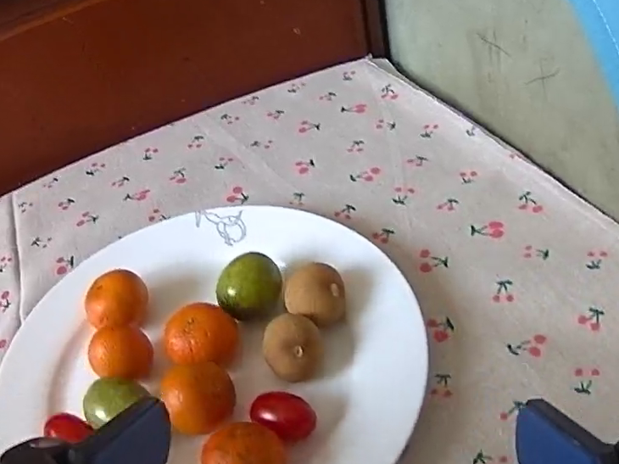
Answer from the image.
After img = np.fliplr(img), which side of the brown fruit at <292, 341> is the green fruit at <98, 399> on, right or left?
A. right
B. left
A. right
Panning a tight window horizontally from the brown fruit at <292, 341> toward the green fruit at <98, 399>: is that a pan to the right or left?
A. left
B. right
A. left
